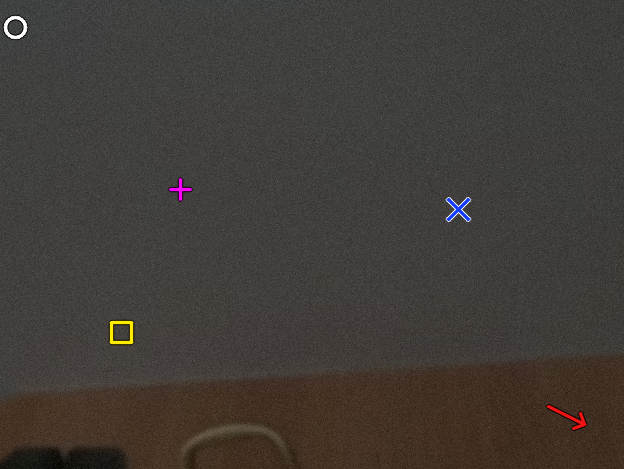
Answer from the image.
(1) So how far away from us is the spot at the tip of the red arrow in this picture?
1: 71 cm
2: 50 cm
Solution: 2: 50 cm
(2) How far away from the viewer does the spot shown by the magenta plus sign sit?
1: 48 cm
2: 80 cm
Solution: 1: 48 cm
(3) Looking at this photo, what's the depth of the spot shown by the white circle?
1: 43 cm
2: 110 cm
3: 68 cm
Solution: 1: 43 cm
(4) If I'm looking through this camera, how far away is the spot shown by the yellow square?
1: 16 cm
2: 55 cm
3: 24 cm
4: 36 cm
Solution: 2: 55 cm
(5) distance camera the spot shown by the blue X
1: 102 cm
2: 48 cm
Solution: 2: 48 cm
